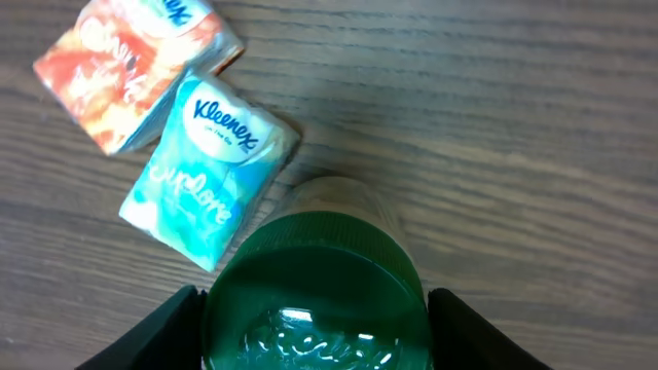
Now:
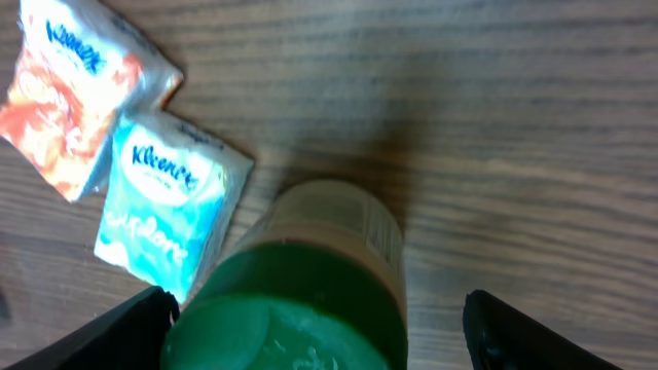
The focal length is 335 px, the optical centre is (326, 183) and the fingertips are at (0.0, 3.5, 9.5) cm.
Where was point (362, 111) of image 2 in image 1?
[407, 99]
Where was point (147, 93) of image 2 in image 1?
[213, 55]
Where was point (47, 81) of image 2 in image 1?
[113, 30]
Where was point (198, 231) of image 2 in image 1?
[247, 193]
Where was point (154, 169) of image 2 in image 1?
[217, 124]
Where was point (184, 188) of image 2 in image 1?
[243, 146]
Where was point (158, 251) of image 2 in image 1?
[201, 210]
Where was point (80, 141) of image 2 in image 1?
[143, 89]
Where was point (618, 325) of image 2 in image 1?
[604, 310]
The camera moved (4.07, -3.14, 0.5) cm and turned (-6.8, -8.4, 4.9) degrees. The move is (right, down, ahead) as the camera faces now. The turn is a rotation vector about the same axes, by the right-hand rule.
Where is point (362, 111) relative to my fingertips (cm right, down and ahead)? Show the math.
Match in image 1: (407, 99)
Lens distortion: small
Without the rotation = (407, 99) rotated by (6.8, 8.4, -4.9) degrees = (456, 40)
Shift in x = 456 − 362 = 94 px
Pixels from centre = 456 − 326 = 130 px
Depth = (focal length × move right − pixels from centre × move ahead) ÷ shift = (335 × 4.07 − 130 × 0.5) ÷ 94 = (1363.45 − 65) ÷ 94 = 1298.45 ÷ 94 = 13.8 cm
Right of the camera = (x − centre x) × depth ÷ focal length = (362 − 326) × 13.8 ÷ 335 = 1.5 cm
Down from the camera = (y − centre y) × depth ÷ focal length = (111 − 183) × 13.8 ÷ 335 = -3.0 cm
Offset = (right, down, depth) − fingertips = (1.5, -3.0, 13.8) − (0.0, 3.5, 9.5) = (1.5, -6.5, 4.3) cm
Is that point where the fingertips would close? no
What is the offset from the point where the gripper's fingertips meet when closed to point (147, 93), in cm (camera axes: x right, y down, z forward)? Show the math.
Match in image 1: (213, 55)
Lens distortion: small
Without the rotation = (213, 55) rotated by (6.8, 8.4, -4.9) degrees = (249, 22)
Shift in x = 249 − 147 = 102 px
Pixels from centre = 249 − 326 = -77 px
Depth = (focal length × move right − pixels from centre × move ahead) ÷ shift = (335 × 4.07 − (-77) × 0.5) ÷ 102 = (1363.45 − (-38.5)) ÷ 102 = 1401.95 ÷ 102 = 13.7 cm
Right of the camera = (x − centre x) × depth ÷ focal length = (147 − 326) × 13.7 ÷ 335 = -7.3 cm
Down from the camera = (y − centre y) × depth ÷ focal length = (93 − 183) × 13.7 ÷ 335 = -3.7 cm
Offset = (right, down, depth) − fingertips = (-7.3, -3.7, 13.7) − (0.0, 3.5, 9.5) = (-7.3, -7.2, 4.2) cm
Is that point where the fingertips would close? no
